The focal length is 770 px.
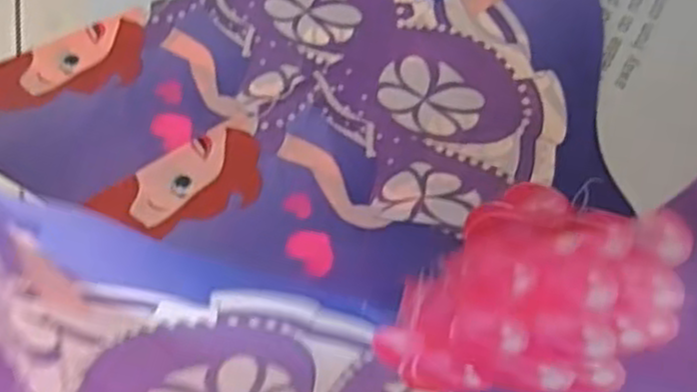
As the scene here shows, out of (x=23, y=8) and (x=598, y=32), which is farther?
(x=23, y=8)

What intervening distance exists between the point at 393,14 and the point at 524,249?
235 millimetres

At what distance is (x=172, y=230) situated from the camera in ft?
1.960

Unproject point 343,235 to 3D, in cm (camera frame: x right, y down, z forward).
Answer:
(-0.2, 2.8, 58.5)

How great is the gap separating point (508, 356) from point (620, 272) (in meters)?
0.115

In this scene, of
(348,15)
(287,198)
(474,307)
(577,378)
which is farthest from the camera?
(348,15)

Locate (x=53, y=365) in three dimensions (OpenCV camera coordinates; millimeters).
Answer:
(-128, 73, 379)

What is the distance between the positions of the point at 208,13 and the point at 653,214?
40.7 centimetres

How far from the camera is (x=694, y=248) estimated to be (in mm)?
547

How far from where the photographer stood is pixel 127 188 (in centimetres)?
61.9

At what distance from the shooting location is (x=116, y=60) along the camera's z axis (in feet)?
2.199

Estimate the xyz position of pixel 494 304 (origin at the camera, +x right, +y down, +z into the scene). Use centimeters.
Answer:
(10.2, 7.3, 53.4)

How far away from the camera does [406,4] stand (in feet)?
2.168

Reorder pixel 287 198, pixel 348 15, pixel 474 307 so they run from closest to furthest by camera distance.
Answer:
pixel 474 307, pixel 287 198, pixel 348 15

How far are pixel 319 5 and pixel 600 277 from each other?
0.330m

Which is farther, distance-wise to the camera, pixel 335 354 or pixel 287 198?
pixel 287 198

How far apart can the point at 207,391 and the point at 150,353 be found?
3.7 cm

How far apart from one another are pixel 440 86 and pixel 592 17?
0.492ft

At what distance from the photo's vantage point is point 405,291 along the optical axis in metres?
0.555

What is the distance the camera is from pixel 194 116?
0.636 meters

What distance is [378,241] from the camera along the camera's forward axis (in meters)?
0.581

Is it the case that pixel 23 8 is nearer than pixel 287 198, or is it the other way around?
pixel 287 198

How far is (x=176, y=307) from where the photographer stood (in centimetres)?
48.3
